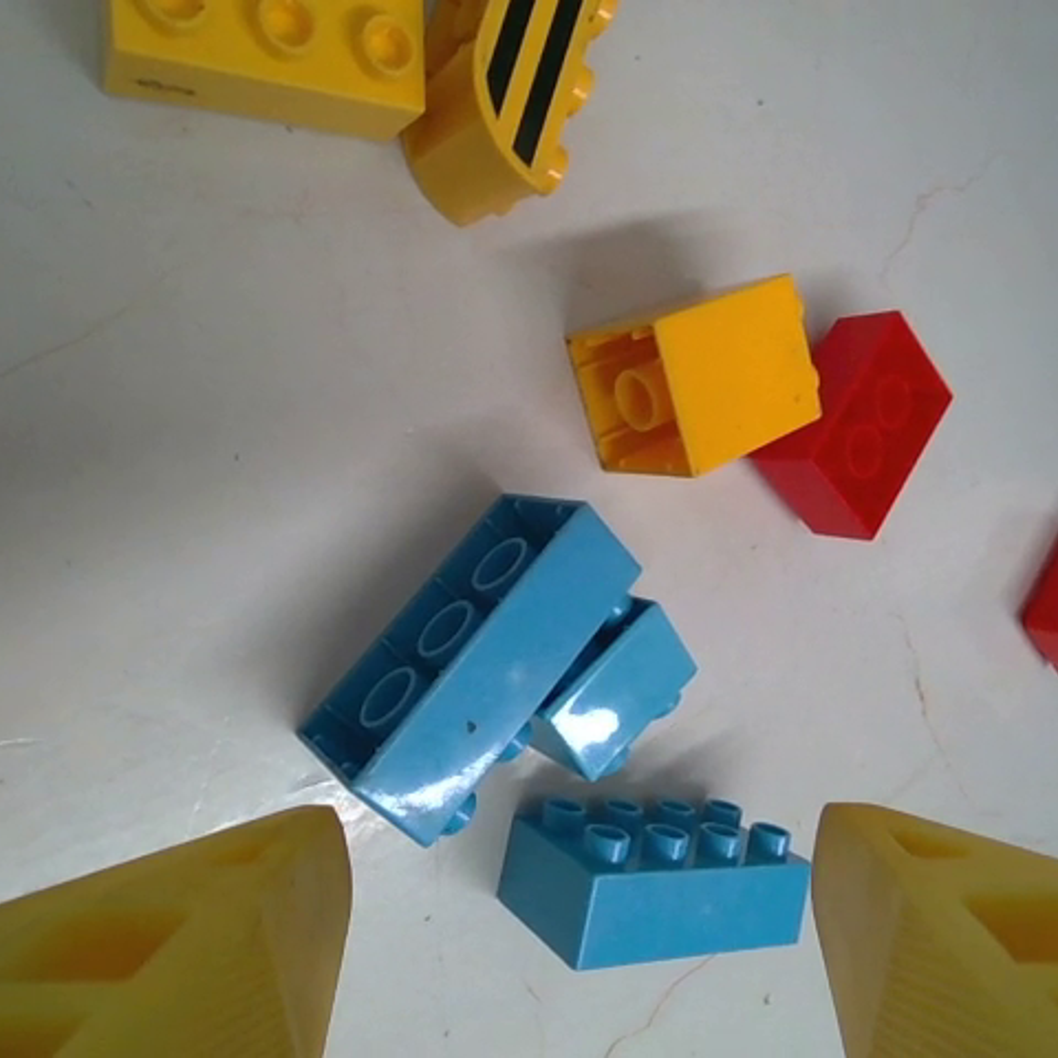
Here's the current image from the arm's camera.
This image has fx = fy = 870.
how long is the yellow brick seen at column 697, row 375 -> 49 mm
Looking at this photo, what's the depth of the yellow brick seen at column 697, row 375? -> 168 mm
need width of the yellow brick seen at column 697, row 375 -> 31 mm
Tell me which of the blue brick seen at column 657, row 878 and the striped brick seen at column 510, row 89 sits nearer to the lens. -> the striped brick
